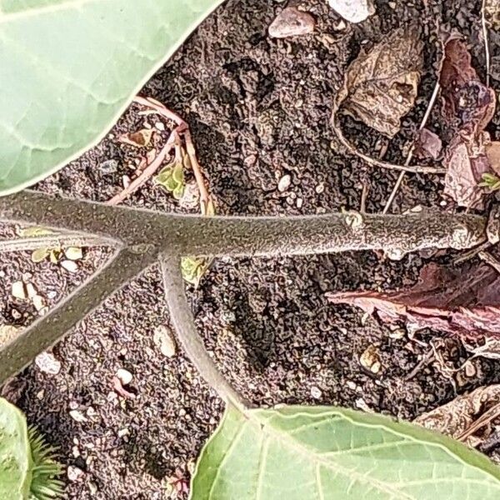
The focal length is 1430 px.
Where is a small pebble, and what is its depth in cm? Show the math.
Pixel: (292, 23)
Edges: (269, 28), (313, 19)
Span in the image = √((313 - 269)² + (28 - 19)²) = 45 px
Actual span ≈ 1.3 cm
Distance = focal length · actual span / span in the image = 1430 · 1.3 / 45 = 41.3 cm
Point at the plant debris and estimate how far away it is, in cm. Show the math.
Pixel: (465, 125)
Edges: (460, 40), (470, 207)
Span in the image = √((470 - 460)² + (207 - 40)²) = 167 px
Actual span ≈ 4.8 cm
Distance = focal length · actual span / span in the image = 1430 · 4.8 / 167 = 41.1 cm
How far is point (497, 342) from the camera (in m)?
0.41
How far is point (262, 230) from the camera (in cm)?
33.8
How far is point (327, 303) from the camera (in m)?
0.43
